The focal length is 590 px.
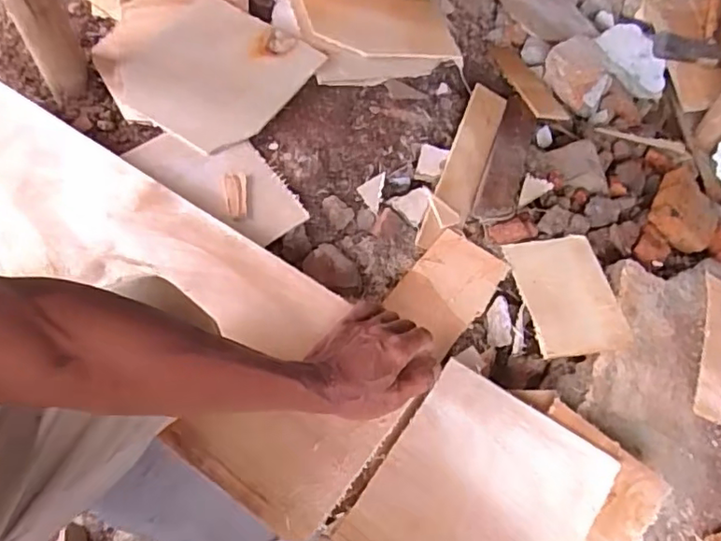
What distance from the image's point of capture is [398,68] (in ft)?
2.802

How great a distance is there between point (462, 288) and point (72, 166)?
1.642 ft

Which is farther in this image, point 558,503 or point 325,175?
point 325,175

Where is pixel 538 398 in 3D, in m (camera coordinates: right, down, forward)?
(0.185, 0.133, 0.614)

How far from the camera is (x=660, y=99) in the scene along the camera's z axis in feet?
3.305

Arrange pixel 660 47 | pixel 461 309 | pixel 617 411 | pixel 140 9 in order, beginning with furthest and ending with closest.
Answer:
1. pixel 660 47
2. pixel 140 9
3. pixel 461 309
4. pixel 617 411

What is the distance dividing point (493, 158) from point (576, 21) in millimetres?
402

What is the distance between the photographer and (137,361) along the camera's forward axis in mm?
387

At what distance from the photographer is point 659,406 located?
0.657 metres

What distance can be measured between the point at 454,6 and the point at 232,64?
45.5 cm

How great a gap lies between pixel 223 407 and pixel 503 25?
86.2 cm

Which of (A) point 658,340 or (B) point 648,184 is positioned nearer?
(A) point 658,340

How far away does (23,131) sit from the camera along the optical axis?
0.750m

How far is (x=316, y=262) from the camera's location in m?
0.730

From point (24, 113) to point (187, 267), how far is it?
0.333 m

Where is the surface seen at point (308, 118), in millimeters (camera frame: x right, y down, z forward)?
(-71, -209, 814)

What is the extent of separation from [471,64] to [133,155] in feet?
1.839

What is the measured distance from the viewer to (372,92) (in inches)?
33.66

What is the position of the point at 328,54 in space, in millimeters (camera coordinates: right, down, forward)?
(-46, -307, 842)

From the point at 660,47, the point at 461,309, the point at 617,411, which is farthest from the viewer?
the point at 660,47

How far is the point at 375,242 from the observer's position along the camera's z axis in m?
0.766

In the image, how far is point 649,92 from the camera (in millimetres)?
1001

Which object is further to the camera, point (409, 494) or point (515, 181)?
point (515, 181)
